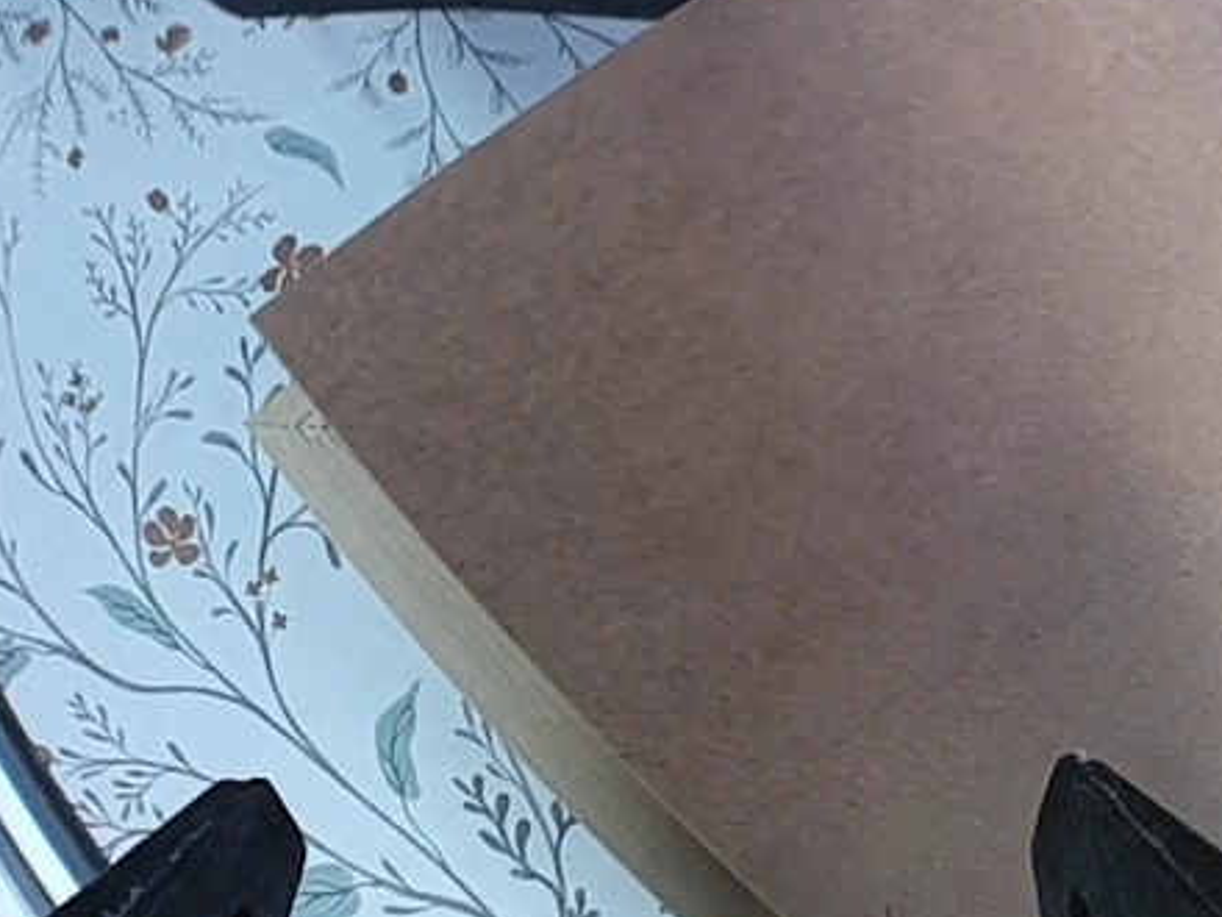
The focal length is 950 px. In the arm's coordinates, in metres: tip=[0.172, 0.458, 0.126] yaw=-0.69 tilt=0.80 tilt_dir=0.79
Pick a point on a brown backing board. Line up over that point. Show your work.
Brown backing board: pixel (978, 365)
Going straight down, the gripper lands at: (648, 820)
Offset right in the image ≈ 0.048 m
Offset up in the image ≈ 0.059 m
Image right, in the arm's axes = (cos(yaw), sin(yaw)) = (cos(-0.69), sin(-0.69)) = (0.771, -0.637)
Image up, in the arm's axes = (-sin(yaw), cos(yaw)) = (0.637, 0.771)
Move = offset right × image right + offset up × image up = 0.048 × (0.771, -0.637) + 0.059 × (0.637, 0.771) = (0.075, 0.015) m
Target = tip + move = (0.172, 0.458) + (0.075, 0.015) = (0.247, 0.473) m
Distance to move = √(0.075² + 0.015²) = 0.076 m
Lined up before moving (within 0.02 m)? 0.076 ≥ 0.02, so no
